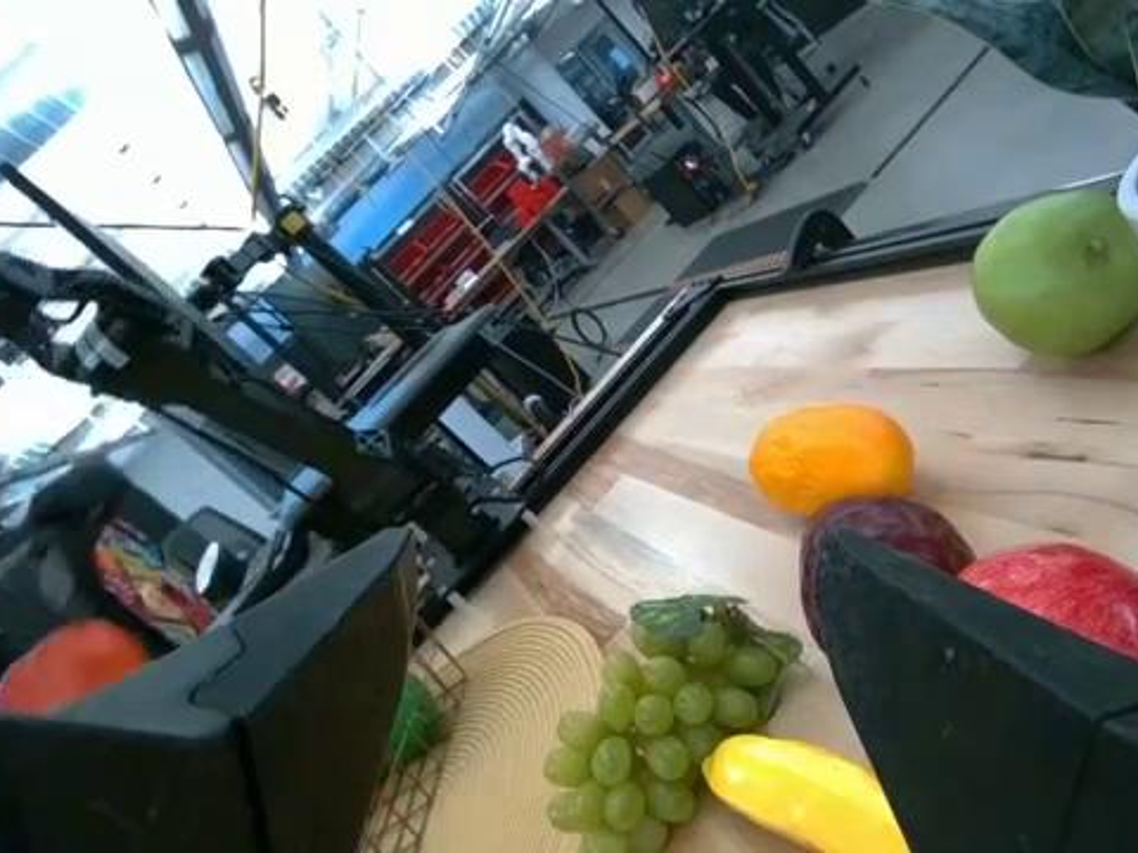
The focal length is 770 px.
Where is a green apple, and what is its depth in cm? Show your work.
Pixel: (1065, 268)
Opposite edges: (1018, 210), (1106, 345)
Apparent size = √((1106 − 1018)² + (345 − 210)²) = 161 px
True size ≈ 7.1 cm
Distance from the camera = focal length × true size / apparent size = 770 × 7.1 / 161 = 34.0 cm
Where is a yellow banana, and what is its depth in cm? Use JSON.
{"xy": [812, 794], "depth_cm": 25.3}
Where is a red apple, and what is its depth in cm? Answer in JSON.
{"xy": [1058, 581], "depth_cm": 19.6}
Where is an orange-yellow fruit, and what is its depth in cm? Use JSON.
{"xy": [833, 453], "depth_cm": 37.0}
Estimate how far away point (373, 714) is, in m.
0.09
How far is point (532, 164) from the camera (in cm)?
493.8
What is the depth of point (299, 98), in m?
4.51
